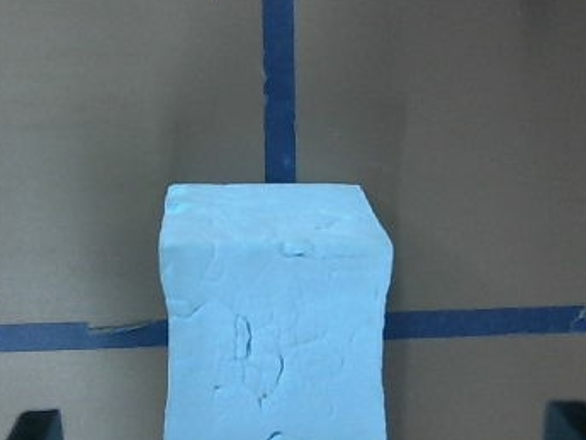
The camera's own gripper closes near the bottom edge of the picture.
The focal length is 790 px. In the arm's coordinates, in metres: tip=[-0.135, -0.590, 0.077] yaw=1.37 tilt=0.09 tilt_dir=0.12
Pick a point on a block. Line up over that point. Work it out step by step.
Block: pixel (276, 269)
Spot straight below the gripper: (285, 349)
Gap right in the image: about -0.002 m
Gap up in the image: about 0.021 m
Image right, in the arm's axes = (cos(yaw), sin(yaw)) = (cos(1.37), sin(1.37)) = (0.199, 0.980)
Image up, in the arm's axes = (-sin(yaw), cos(yaw)) = (-0.980, 0.199)
Move = gap right * image right + gap up * image up = -0.002 * (0.199, 0.980) + 0.021 * (-0.980, 0.199) = (-0.021, 0.002) m
New position = tip + move = (-0.135, -0.590) + (-0.021, 0.002) = (-0.156, -0.588) m
Distance to move = sqrt((-0.021)^2 + 0.002^2) = 0.021 m
Already lined up (within 0.02 m)? 0.021 >= 0.02, so no
